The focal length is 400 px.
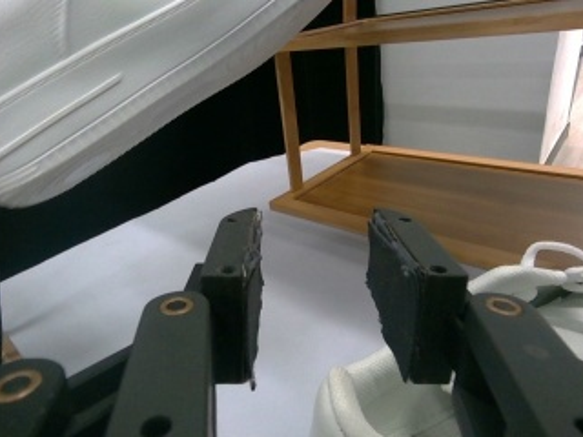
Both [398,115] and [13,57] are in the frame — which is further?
[398,115]

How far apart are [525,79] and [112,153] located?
1867 millimetres

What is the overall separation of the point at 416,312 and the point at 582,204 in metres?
0.417

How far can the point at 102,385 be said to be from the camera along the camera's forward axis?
6.2 cm

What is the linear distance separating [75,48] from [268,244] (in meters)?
0.281

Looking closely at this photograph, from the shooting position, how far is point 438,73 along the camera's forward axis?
6.025 feet

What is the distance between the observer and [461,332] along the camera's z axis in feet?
0.240

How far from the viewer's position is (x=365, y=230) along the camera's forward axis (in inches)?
16.01

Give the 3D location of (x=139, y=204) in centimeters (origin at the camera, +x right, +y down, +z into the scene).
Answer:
(-51.6, -4.6, 132.7)

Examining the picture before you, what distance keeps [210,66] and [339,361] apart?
0.204m

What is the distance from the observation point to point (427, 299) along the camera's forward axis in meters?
0.075

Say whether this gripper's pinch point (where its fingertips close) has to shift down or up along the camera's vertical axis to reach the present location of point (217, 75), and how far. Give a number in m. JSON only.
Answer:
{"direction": "up", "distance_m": 0.082}

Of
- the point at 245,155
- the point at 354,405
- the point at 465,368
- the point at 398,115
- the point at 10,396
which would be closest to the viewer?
the point at 10,396

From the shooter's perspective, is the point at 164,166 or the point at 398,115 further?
the point at 398,115

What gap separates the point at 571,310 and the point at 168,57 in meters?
0.210

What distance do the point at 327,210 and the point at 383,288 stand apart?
1.178ft

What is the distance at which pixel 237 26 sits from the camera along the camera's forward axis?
19.6cm

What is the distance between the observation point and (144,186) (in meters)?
1.321

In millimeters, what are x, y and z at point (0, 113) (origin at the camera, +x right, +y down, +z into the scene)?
(-122, -44, 162)

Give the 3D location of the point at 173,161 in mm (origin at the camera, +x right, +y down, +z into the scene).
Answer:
(-411, -201, 1374)

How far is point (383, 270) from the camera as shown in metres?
0.094

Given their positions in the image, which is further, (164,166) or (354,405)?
(164,166)

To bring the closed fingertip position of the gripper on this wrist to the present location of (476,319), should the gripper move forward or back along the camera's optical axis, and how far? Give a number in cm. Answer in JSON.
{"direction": "back", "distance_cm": 4.4}

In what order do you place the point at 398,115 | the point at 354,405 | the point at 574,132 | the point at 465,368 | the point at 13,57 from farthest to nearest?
the point at 574,132, the point at 398,115, the point at 13,57, the point at 354,405, the point at 465,368

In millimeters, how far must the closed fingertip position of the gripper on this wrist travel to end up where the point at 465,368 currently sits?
52

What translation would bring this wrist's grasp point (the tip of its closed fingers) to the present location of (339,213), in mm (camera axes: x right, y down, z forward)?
(47, -11, 328)

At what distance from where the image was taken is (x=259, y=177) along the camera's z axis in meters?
0.592
